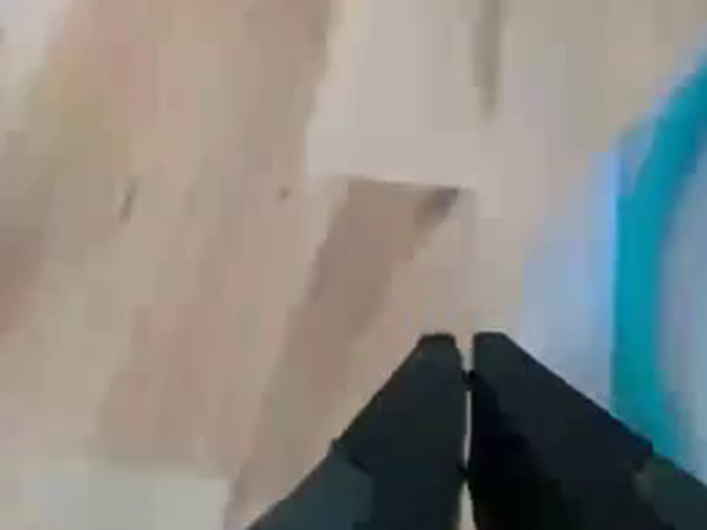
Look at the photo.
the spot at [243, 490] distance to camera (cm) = 18.4
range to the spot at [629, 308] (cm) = 18.8
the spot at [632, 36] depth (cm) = 21.6
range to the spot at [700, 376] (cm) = 18.0
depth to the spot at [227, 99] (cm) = 22.4
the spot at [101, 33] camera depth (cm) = 23.7
